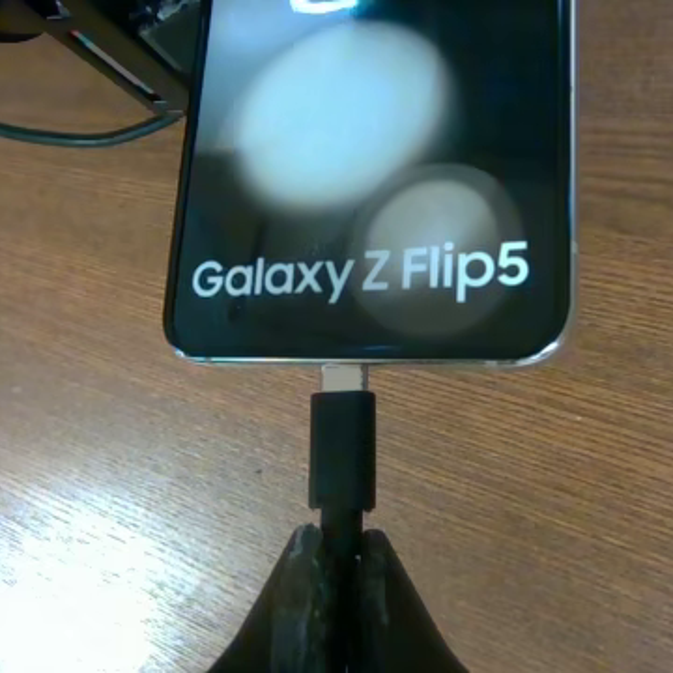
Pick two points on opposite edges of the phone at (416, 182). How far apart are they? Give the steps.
Physical size ≈ 6.9 cm
Endpoints: (182, 182), (572, 182)
Size in the image = 572 - 182 = 390 px
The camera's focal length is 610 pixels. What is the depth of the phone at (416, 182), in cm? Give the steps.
Depth = focal length * physical size / size in the image = 610 * 6.9 / 390 = 10.8 cm
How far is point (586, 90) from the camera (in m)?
0.226
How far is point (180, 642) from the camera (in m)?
0.242
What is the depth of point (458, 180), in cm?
9.8
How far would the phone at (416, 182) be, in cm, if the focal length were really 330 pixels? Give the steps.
Depth = focal length * physical size / size in the image = 330 * 6.9 / 390 = 5.8 cm
